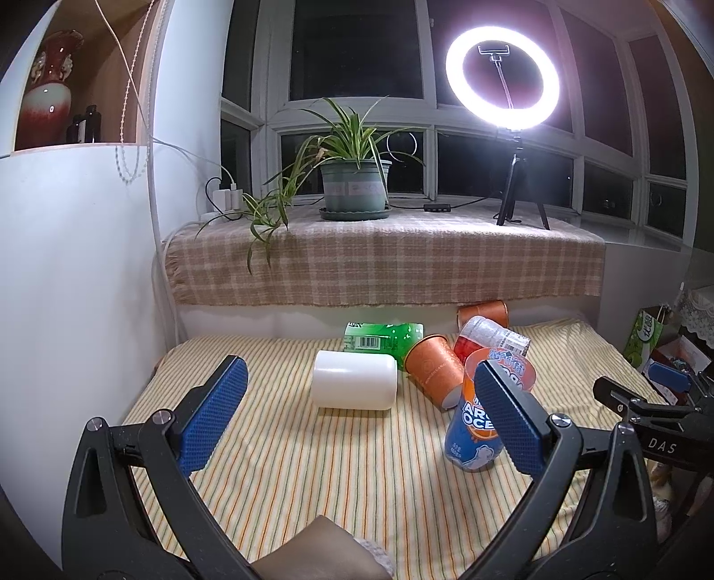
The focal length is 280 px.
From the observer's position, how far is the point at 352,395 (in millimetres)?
297

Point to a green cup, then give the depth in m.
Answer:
[384,337], 0.389 m

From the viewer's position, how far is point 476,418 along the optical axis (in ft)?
0.651

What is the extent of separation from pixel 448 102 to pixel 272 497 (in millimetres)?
1368

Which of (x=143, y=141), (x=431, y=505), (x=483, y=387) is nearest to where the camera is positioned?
(x=483, y=387)

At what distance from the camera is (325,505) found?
7.73 inches

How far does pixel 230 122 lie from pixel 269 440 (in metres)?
0.950

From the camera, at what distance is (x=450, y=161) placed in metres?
1.097

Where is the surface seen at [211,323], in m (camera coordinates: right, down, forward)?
(-0.292, 0.080, 0.490)

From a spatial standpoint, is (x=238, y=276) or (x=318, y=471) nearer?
(x=318, y=471)

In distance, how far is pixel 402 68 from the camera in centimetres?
93.3

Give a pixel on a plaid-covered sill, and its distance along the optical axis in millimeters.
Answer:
(384, 263), 448 millimeters

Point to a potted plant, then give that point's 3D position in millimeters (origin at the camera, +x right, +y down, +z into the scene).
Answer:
(355, 188), at (-4, -180, 499)

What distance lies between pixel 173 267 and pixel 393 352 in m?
0.433

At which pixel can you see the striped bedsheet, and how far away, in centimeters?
[286,482], 21.9 centimeters

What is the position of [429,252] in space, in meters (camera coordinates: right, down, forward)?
(0.118, -0.050, 0.440)

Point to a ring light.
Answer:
[502,74]

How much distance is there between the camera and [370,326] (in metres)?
0.412

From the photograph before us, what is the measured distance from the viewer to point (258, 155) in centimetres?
101.1

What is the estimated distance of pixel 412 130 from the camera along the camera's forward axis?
3.466ft

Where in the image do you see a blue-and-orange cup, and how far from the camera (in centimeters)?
(473,428), 20.2 centimeters

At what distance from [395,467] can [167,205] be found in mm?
595

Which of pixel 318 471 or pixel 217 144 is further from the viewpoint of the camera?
pixel 217 144
